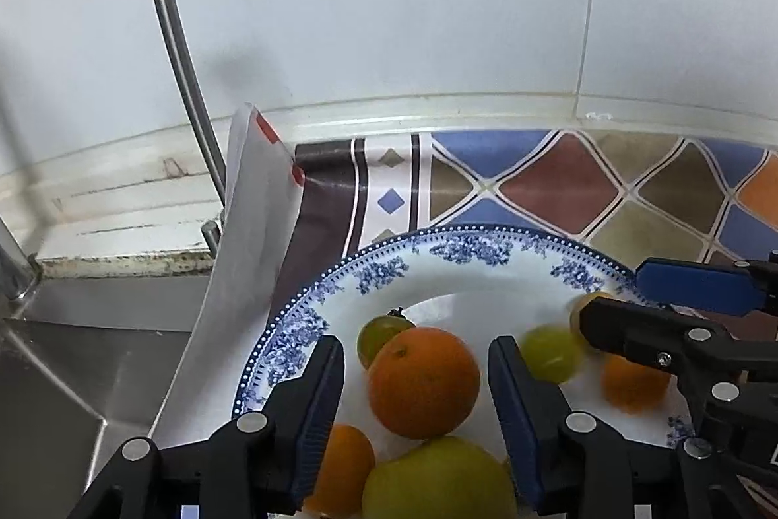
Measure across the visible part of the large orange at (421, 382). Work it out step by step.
Actual span ≈ 3.7 cm
Edge pixels: (384, 345), (462, 423)
Span in pixels = sqrt((462 - 384)^2 + (423 - 345)^2) = 110 px
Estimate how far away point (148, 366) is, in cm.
20.5
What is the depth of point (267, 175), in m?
0.218
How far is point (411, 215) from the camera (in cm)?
26.4
